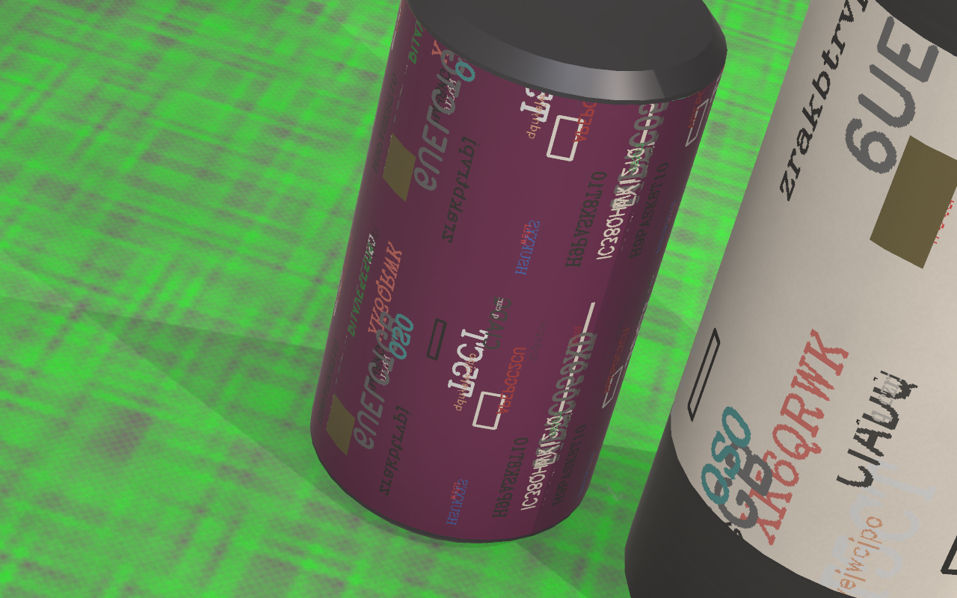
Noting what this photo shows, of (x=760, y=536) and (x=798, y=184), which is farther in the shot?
(x=760, y=536)

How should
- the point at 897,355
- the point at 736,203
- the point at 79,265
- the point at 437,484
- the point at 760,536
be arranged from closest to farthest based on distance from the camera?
the point at 897,355
the point at 760,536
the point at 437,484
the point at 79,265
the point at 736,203

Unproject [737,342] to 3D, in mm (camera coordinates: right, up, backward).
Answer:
(51, -9, -414)

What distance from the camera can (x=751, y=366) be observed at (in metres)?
0.411

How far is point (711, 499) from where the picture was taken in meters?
0.428

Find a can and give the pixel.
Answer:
(507, 253)

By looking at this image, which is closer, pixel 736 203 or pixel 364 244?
pixel 364 244

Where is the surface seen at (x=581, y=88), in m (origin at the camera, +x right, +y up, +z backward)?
(0.019, 0.039, -0.394)

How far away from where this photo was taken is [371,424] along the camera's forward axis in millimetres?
450

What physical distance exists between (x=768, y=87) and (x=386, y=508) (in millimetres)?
265

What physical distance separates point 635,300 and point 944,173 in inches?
3.53

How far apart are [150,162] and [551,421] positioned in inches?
6.58

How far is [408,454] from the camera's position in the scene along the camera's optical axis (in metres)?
0.448

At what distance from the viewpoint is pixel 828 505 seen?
0.407 meters

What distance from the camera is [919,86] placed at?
36.2 cm

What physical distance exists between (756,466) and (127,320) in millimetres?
167

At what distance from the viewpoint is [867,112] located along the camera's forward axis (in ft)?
1.222

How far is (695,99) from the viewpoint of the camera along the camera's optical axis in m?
0.408
